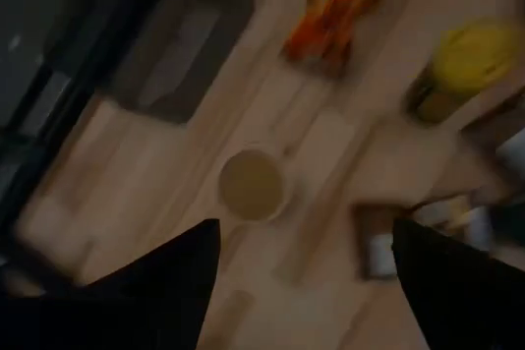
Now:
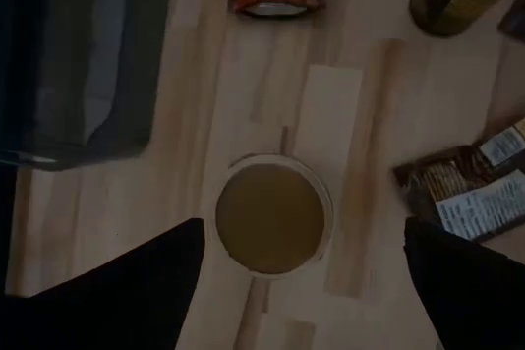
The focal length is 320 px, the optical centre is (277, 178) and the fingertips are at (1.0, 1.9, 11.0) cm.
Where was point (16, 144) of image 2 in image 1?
[99, 84]
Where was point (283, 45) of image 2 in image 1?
[307, 92]
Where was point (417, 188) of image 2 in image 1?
[363, 223]
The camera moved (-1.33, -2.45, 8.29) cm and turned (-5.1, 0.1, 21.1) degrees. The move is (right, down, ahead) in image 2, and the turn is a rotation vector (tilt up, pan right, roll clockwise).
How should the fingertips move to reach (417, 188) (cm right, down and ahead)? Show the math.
In image 1: (363, 223)
Lens distortion: small
Without the rotation = (363, 223) rotated by (5.1, -0.1, -21.1) degrees = (367, 161)
Parallax in x = 367 − 417 = -50 px
Pixels from centre = 367 − 277 = 90 px
Depth = (focal length × move right − pixels from centre × move ahead) ÷ parallax = (320 × (-1.33) − 90 × 8.29) ÷ (-50) = (-425.6 − 746.1) ÷ (-50) = -1171.7 ÷ (-50) = 23.4 cm
Right of the camera = (x − centre x) × depth ÷ focal length = (417 − 277) × 23.4 ÷ 320 = 10.2 cm
Down from the camera = (y − centre y) × depth ÷ focal length = (188 − 178) × 23.4 ÷ 320 = 0.7 cm
Offset = (right, down, depth) − fingertips = (10.2, 0.7, 23.4) − (1.0, 1.9, 11.0) = (9.2, -1.2, 12.4) cm
Between the fingers? no
